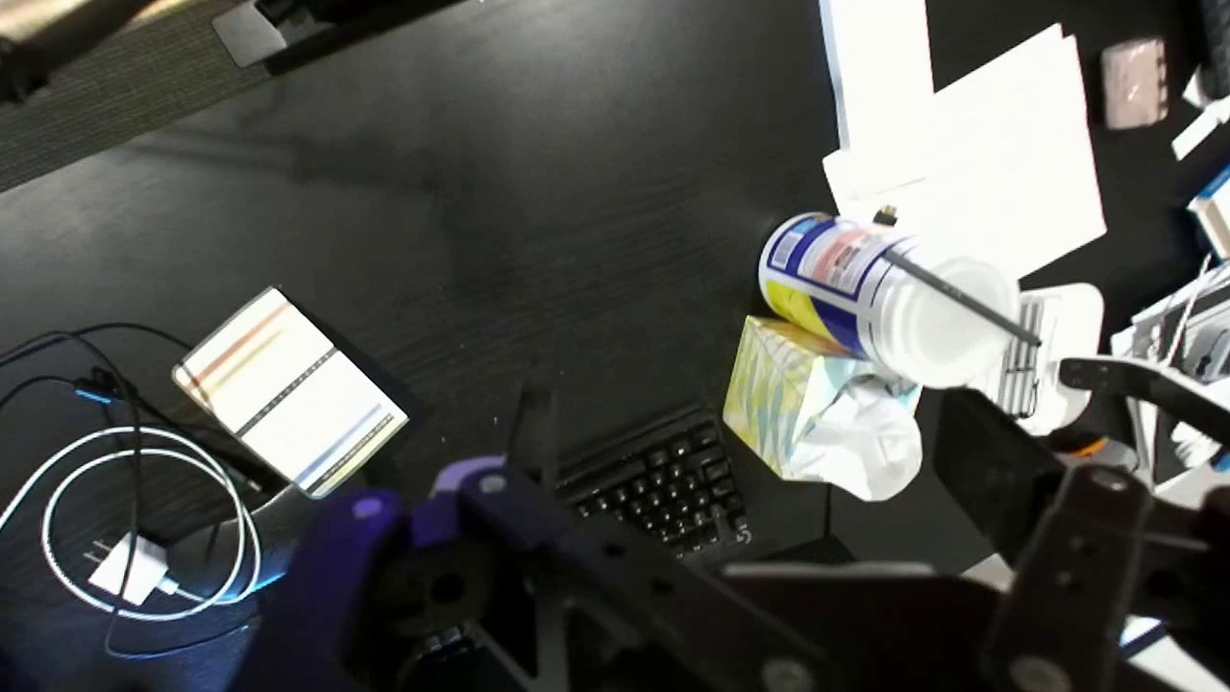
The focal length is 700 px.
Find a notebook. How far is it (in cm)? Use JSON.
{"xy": [287, 389], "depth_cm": 56.3}
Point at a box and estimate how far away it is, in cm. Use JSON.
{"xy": [769, 393], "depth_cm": 62.9}
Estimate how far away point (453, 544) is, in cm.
11.1
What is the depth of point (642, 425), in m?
0.684
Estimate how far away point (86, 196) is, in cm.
52.1
